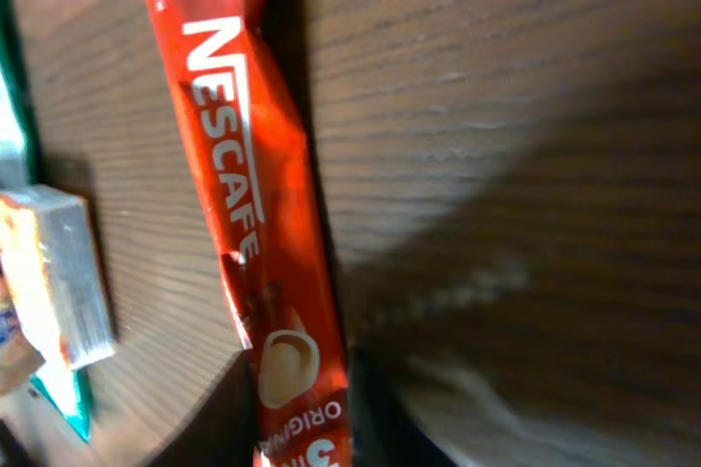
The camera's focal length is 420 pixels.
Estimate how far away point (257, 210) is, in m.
0.09
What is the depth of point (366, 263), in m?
0.09
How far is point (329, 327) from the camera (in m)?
0.09
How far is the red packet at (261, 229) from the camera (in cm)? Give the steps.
Real size ≈ 2.3 cm
Opposite edges: (215, 241), (317, 216)
Apparent size = √((317 − 215)² + (241 − 216)²) = 105 px
Depth = focal length × real size ÷ apparent size = 420 × 2.3 ÷ 105 = 9.2 cm
